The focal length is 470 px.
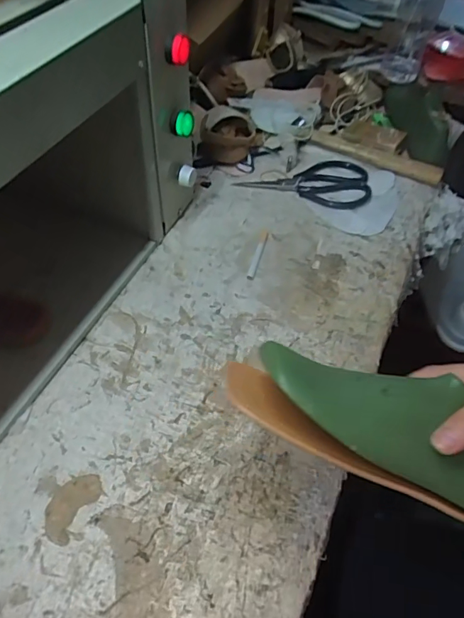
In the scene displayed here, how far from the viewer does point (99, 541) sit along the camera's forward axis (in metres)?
0.394

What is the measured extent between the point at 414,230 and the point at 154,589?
1.656ft

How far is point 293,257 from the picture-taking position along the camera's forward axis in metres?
0.595

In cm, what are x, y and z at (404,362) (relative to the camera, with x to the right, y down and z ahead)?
(35.7, 11.0, 97.7)

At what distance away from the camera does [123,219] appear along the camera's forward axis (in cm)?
58.2

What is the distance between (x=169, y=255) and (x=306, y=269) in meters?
0.172

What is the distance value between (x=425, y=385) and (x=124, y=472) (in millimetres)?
271

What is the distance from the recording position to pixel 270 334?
1.712 ft

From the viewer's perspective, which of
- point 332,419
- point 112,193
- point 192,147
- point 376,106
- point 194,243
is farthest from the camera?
point 376,106

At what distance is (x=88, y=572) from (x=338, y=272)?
1.333 feet

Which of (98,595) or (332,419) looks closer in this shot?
(332,419)

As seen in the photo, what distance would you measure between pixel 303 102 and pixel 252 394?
0.588m

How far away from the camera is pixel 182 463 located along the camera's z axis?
437 millimetres

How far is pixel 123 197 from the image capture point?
21.80 inches

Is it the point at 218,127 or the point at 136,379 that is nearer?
the point at 136,379

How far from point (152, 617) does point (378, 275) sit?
16.53 inches

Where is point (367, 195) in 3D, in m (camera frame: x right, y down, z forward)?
(0.189, -0.159, 0.657)

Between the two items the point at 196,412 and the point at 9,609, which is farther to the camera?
the point at 196,412

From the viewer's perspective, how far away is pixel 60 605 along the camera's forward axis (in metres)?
0.366

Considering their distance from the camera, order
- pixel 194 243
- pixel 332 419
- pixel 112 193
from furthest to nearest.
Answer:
pixel 194 243
pixel 112 193
pixel 332 419

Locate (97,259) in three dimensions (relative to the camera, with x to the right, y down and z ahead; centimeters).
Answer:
(-16.6, -6.1, 58.1)

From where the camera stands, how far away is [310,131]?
2.345 ft

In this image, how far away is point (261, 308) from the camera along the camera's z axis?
54.5cm
